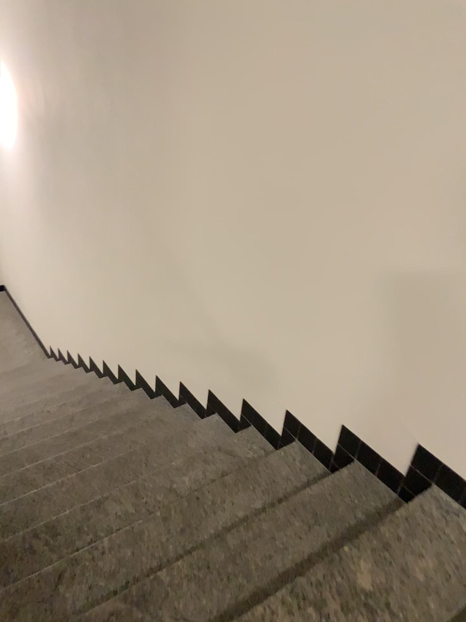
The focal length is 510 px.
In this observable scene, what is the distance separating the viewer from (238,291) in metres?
2.44

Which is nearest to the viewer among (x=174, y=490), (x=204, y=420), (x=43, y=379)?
(x=174, y=490)

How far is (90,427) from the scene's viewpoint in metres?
3.05

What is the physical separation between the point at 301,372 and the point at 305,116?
3.34 feet

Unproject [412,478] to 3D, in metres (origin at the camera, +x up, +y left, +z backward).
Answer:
(-0.60, -0.62, -1.78)

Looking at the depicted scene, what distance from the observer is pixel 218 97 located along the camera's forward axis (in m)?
2.22

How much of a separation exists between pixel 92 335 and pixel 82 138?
5.22 feet

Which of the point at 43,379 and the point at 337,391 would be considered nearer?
the point at 337,391

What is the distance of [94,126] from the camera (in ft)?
10.9

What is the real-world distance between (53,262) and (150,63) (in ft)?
8.50

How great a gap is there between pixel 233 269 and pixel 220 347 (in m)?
0.47

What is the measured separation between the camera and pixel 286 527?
1.71 meters

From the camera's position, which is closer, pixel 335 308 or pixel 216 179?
pixel 335 308

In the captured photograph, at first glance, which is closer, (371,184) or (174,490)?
(371,184)

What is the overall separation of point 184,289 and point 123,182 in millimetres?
836

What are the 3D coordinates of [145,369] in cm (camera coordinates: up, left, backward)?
(-45, 60, -355)

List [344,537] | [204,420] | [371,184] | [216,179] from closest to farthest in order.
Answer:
[344,537], [371,184], [216,179], [204,420]

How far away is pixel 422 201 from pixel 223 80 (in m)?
1.08

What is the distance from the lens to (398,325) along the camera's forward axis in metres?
1.71

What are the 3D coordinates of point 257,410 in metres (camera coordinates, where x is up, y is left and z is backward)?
(-0.52, -0.12, -2.52)

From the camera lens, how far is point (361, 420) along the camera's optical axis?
6.39 feet

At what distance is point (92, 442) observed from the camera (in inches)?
111

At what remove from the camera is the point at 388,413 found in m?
1.83
